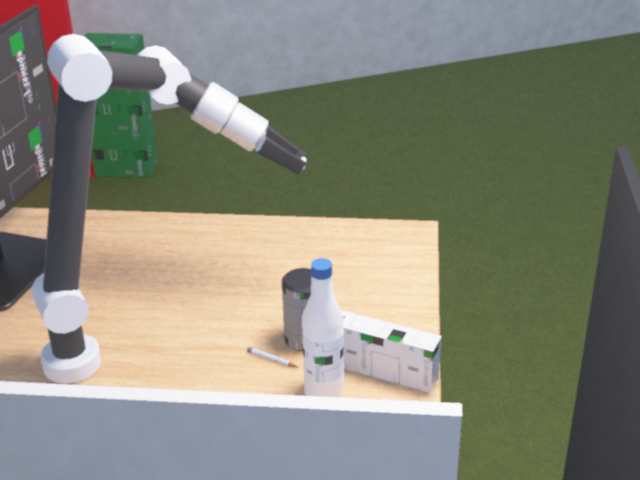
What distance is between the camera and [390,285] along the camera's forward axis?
5.670ft

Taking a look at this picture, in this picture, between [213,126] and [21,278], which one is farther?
[21,278]

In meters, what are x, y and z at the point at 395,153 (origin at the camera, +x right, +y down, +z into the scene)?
(0.308, -0.353, 4.035)

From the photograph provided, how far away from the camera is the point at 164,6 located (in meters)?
4.198

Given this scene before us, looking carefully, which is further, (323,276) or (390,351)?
(390,351)

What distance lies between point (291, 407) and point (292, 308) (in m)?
0.409

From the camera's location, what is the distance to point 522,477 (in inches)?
99.55

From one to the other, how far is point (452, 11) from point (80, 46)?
141.93 inches

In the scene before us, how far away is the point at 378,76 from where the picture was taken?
4697 mm

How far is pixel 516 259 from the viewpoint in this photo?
3368 millimetres

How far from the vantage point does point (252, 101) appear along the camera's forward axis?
14.714 ft

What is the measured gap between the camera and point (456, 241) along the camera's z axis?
347.0cm

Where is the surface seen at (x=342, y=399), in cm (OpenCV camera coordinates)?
(2.6, 18.5, 114.5)

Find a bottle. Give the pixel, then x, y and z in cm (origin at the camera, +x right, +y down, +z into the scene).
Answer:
(323,336), at (0.5, 13.7, 140.8)

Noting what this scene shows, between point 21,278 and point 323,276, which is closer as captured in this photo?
point 323,276

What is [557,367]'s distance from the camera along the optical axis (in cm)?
288.9

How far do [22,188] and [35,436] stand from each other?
722 millimetres

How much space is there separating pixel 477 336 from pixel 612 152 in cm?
137.8

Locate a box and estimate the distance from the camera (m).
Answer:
(391, 352), 1.482 m
